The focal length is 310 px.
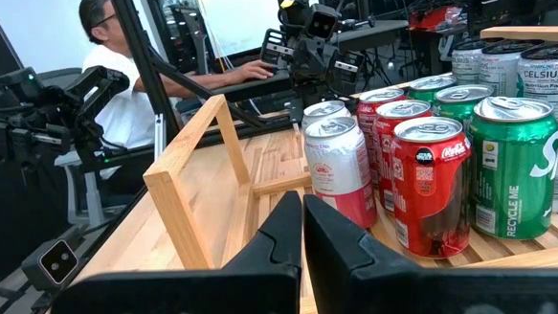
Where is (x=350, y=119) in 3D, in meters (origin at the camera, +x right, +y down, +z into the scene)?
(0.077, -0.041, 0.332)

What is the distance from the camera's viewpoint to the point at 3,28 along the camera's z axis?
6.927 feet

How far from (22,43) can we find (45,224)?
1.380 meters

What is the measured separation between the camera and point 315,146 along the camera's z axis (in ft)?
1.028

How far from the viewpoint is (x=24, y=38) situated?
2.276m

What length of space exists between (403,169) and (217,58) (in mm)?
3296

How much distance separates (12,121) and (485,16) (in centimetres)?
250.7

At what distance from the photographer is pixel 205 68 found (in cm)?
297.5

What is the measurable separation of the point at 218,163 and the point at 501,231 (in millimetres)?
503

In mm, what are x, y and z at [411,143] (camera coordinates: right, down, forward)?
(108, -11, 253)

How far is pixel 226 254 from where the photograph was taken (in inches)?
13.86

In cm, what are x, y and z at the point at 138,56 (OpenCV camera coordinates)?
(-31.7, -22.6, 69.0)

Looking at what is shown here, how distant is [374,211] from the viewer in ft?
1.173

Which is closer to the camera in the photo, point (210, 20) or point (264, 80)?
point (264, 80)

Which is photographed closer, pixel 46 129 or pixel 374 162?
pixel 374 162

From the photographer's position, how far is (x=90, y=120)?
78.2 centimetres

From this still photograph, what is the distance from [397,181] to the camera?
27.7cm

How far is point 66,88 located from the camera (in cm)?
75.4

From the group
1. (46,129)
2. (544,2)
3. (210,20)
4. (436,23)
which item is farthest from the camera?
(210,20)

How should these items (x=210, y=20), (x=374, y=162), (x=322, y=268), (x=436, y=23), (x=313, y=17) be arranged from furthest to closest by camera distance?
(x=210, y=20), (x=436, y=23), (x=313, y=17), (x=374, y=162), (x=322, y=268)

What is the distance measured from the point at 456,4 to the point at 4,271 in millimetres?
3497

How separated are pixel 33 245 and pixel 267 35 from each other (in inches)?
82.43
